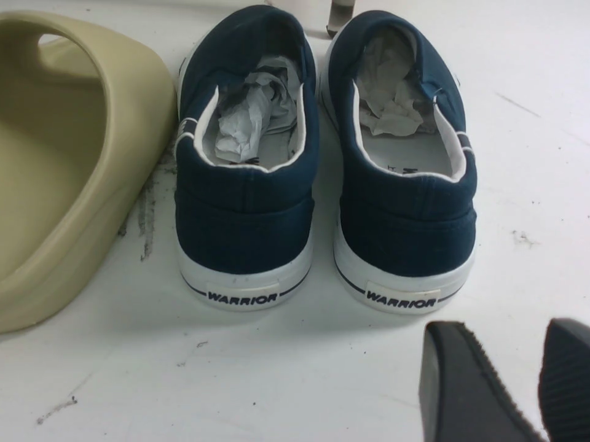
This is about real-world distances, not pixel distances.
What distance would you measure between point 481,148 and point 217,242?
22.4 centimetres

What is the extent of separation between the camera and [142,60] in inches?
13.55

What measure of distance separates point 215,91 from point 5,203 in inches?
4.80

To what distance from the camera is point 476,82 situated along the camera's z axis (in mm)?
454

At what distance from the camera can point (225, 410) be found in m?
0.232

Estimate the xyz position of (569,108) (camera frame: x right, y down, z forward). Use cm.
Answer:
(20.7, -8.5, 43.4)

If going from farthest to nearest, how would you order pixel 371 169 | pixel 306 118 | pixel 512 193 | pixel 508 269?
pixel 512 193
pixel 508 269
pixel 306 118
pixel 371 169

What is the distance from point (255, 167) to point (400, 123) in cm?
14.9

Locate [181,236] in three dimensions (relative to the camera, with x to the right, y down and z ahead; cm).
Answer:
(-5.3, 0.7, 25.6)

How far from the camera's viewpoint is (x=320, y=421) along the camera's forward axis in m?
0.232

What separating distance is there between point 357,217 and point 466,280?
0.069 m

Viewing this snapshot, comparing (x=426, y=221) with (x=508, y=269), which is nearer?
(x=426, y=221)

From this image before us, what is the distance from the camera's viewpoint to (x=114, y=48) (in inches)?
12.46

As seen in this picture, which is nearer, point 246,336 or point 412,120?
point 246,336

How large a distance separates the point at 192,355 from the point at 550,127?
309 millimetres

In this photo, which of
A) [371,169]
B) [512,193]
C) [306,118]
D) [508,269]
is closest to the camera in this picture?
[371,169]

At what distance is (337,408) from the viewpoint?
0.778 feet

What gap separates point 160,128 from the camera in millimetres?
337

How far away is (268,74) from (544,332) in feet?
0.660

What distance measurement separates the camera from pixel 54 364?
24.0cm

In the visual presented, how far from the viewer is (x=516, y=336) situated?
27.4cm

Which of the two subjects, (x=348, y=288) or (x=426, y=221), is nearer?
(x=426, y=221)

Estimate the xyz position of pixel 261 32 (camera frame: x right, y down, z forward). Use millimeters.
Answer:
(-18, -100, 297)
